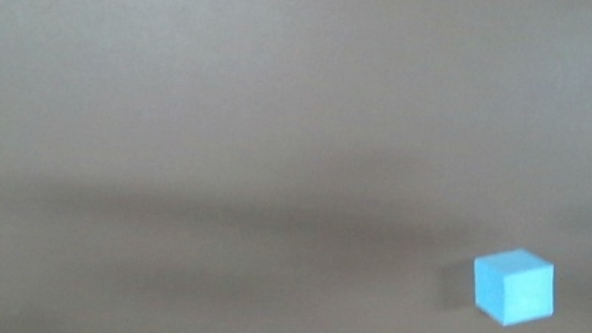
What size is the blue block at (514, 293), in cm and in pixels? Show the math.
True size: about 8.8 cm
Opposite edges: (514, 249), (514, 325)
Size in pixels = 325 - 249 = 76 px
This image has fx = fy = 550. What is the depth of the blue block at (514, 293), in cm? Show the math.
Distance = focal length * true size / size in pixels = 550 * 8.8 / 76 = 63.7 cm
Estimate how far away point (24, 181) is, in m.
0.556
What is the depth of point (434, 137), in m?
0.603
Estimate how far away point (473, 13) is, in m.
0.575
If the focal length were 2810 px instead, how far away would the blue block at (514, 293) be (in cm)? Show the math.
Distance = focal length * true size / size in pixels = 2810 * 8.8 / 76 = 325.4 cm
